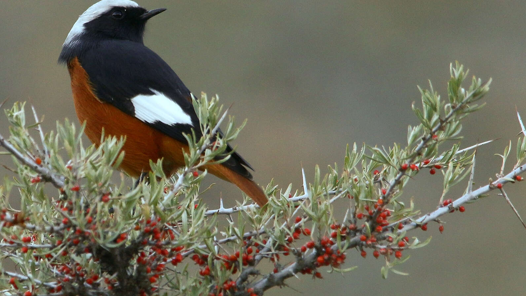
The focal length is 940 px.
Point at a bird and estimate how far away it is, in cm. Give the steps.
Location: (137, 93)
Edges: (76, 22), (258, 204)
Size in the image = √((258 − 76)² + (204 − 22)²) = 257 px
Actual size ≈ 14.3 cm
Distance from the camera = focal length × actual size ÷ size in the image = 940 × 14.3 ÷ 257 = 52.3 cm
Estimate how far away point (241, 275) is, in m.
0.36
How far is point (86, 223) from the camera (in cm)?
34.3
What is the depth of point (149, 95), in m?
0.51
